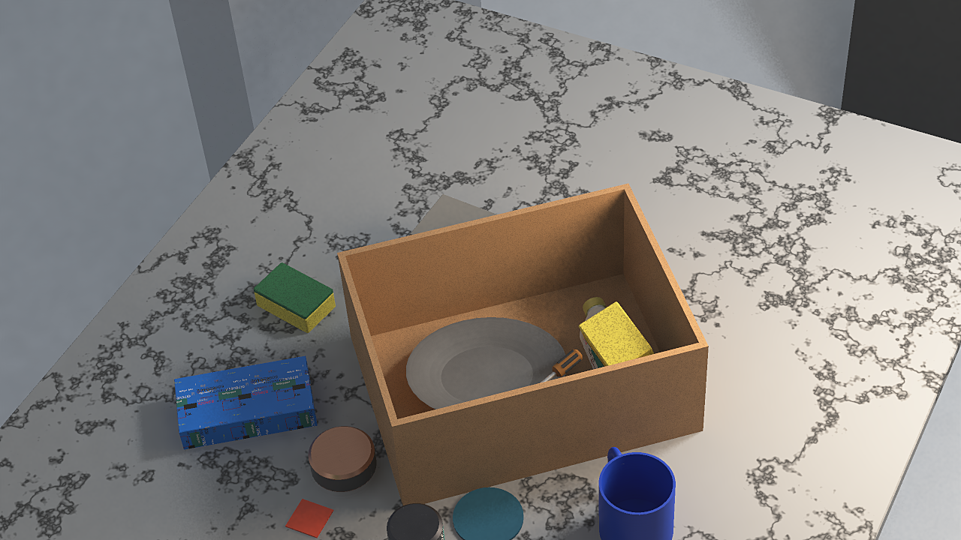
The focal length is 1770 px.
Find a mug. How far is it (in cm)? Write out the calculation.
Pixel: (636, 493)
Opposite edges: (599, 493), (674, 493)
Apparent size = 674 - 599 = 75 px
Physical size ~ 9.2 cm
Distance from the camera = focal length * physical size / apparent size = 1770 * 9.2 / 75 = 217.1 cm
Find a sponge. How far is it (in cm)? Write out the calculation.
Pixel: (614, 337)
Opposite edges: (595, 354), (635, 326)
Apparent size = sqrt((635 - 595)**2 + (354 - 326)**2) = 49 px
Physical size ~ 6.3 cm
Distance from the camera = focal length * physical size / apparent size = 1770 * 6.3 / 49 = 227.6 cm
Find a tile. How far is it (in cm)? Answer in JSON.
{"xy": [309, 518], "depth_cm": 222.9}
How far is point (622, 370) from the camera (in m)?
2.155
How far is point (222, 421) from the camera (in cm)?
229.6
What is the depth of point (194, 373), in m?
2.404
